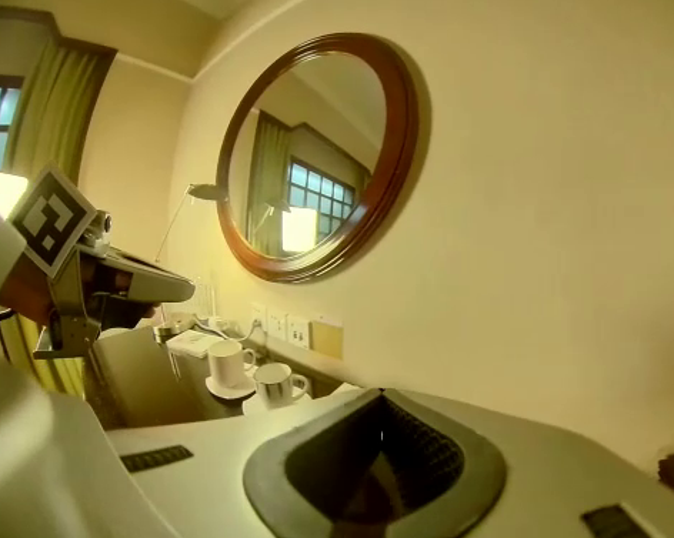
Input: The point at (339, 224) and the point at (307, 340): which is further from the camera? Answer in a sentence.
Output: Of the point at (339, 224) and the point at (307, 340), the one with the larger depth is the point at (307, 340).
Input: The point at (467, 363) and the point at (287, 283): which is further from the camera? Answer in a sentence.
Output: Of the point at (467, 363) and the point at (287, 283), the one with the larger depth is the point at (287, 283).
Input: The point at (373, 187) and the point at (473, 323): which is further from the camera? Answer in a sentence.
Output: Of the point at (373, 187) and the point at (473, 323), the one with the larger depth is the point at (373, 187).
Input: So how far away from us is the point at (314, 96) in this picture? Answer in cm. Answer in a sentence.
Output: The camera is separated from the point at (314, 96) by 53.2 cm.
Input: What's the spatial distance between the point at (467, 363) and the point at (373, 187)? Answer in cm. Answer in a sentence.
Output: The direct distance between the point at (467, 363) and the point at (373, 187) works out to 41.8 cm.
